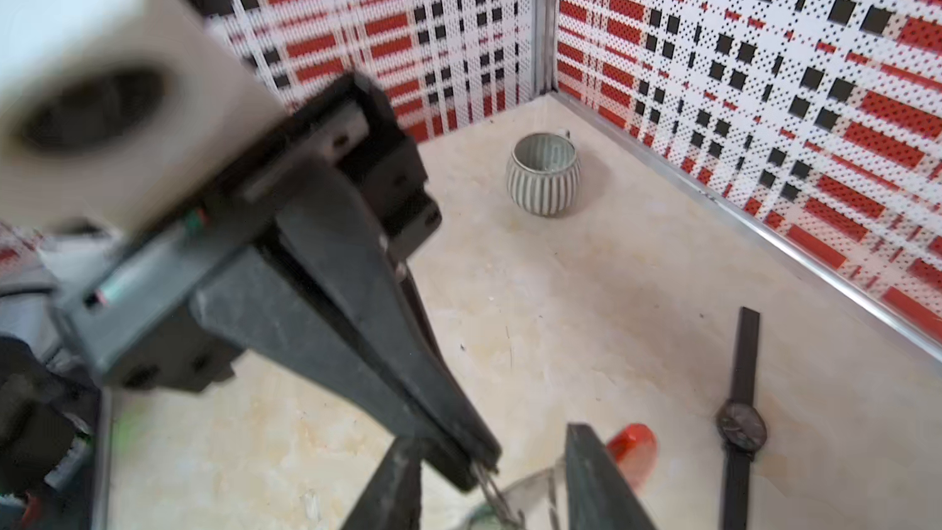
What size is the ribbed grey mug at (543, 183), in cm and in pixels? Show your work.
Actual size: about 11.2 cm
Edge pixels: (539, 133), (546, 215)
Apparent size = sqrt((546 - 539)^2 + (215 - 133)^2) = 82 px
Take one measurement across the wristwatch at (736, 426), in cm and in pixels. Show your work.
Actual size: about 4.2 cm
Edge pixels: (717, 427), (765, 425)
Apparent size = sqrt((765 - 717)^2 + (427 - 425)^2) = 48 px
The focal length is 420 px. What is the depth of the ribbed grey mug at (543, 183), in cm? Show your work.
Depth = focal length * actual size / apparent size = 420 * 11.2 / 82 = 57.4 cm
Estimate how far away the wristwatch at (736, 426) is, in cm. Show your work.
Depth = focal length * actual size / apparent size = 420 * 4.2 / 48 = 36.8 cm
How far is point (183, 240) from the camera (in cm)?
10.9
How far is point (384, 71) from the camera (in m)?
0.691
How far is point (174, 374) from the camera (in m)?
0.119
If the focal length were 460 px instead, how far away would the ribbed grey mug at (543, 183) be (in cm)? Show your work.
Depth = focal length * actual size / apparent size = 460 * 11.2 / 82 = 62.8 cm
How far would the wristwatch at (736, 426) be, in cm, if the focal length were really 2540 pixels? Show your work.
Depth = focal length * actual size / apparent size = 2540 * 4.2 / 48 = 222.2 cm
